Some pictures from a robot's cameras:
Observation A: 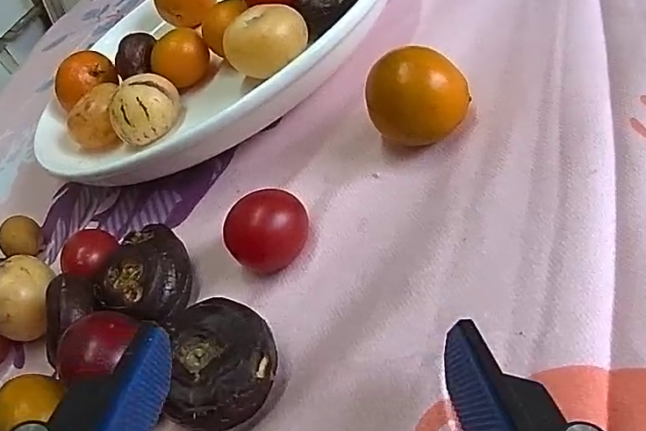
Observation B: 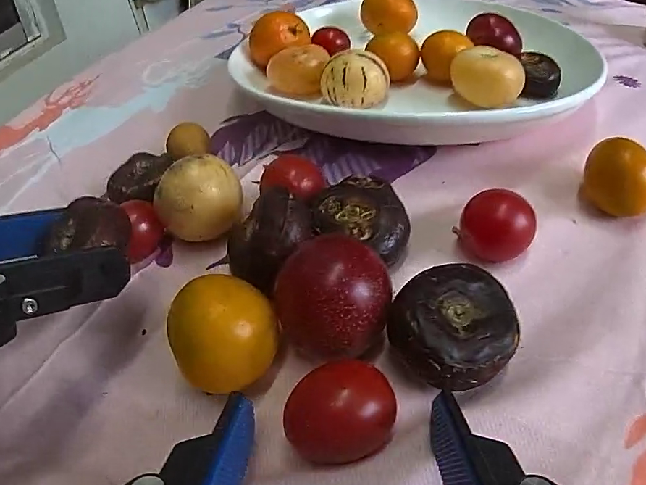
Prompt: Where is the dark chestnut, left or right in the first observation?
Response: left

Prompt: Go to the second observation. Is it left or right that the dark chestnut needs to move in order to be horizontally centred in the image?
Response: left

